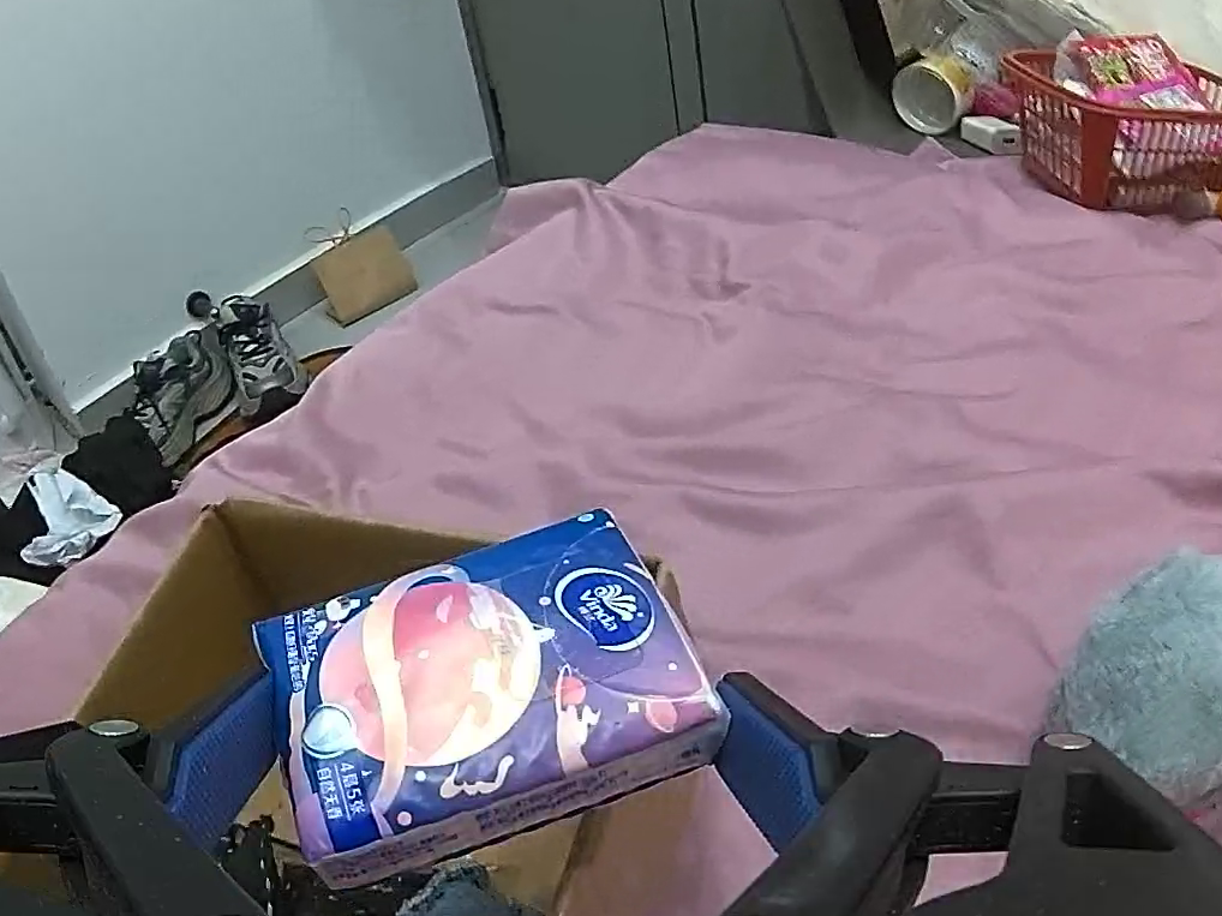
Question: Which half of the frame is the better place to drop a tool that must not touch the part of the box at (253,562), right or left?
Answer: right

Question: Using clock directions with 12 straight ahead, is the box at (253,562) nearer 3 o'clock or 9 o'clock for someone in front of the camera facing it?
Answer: 3 o'clock

